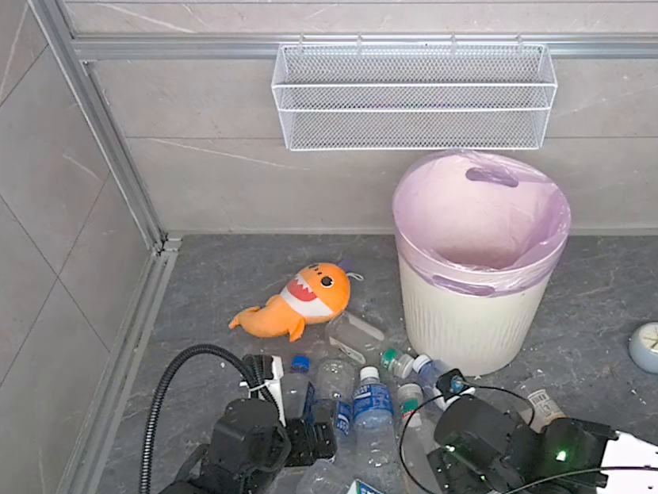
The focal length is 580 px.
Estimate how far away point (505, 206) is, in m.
0.986
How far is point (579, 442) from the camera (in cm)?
53.9
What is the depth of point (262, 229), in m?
1.260
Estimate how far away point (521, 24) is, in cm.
92.1
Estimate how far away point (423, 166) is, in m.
0.912
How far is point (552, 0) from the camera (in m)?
0.888
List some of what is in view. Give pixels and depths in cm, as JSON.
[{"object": "orange shark plush toy", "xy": [317, 292], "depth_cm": 102.1}, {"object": "cream ribbed trash bin", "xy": [473, 332], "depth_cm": 88.8}, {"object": "pink plastic bin liner", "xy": [477, 222], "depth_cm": 101.4}]
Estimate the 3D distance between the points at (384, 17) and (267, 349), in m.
0.595
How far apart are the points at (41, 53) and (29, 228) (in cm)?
27.5
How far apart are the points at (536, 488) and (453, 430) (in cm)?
9.4
